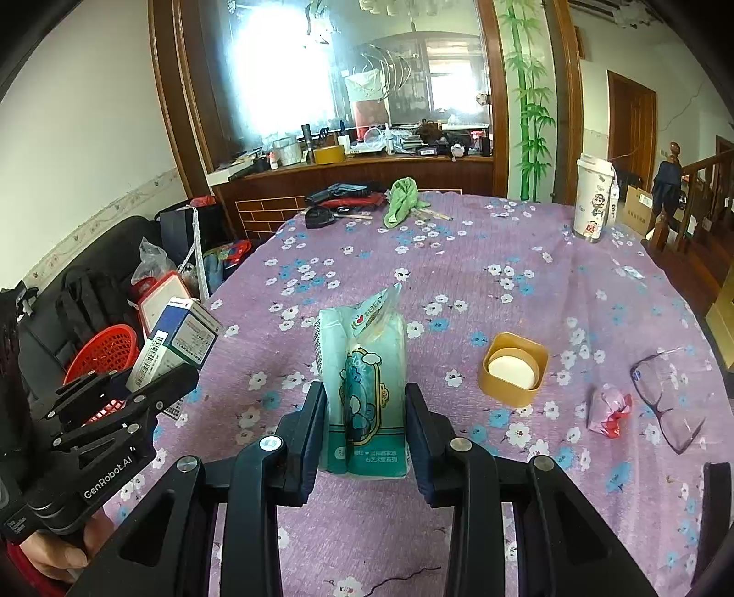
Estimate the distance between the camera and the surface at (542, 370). ~23.5cm
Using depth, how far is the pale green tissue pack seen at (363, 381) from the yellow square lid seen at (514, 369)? ~22.6cm
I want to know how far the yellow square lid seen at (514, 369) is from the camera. ~26.2cm
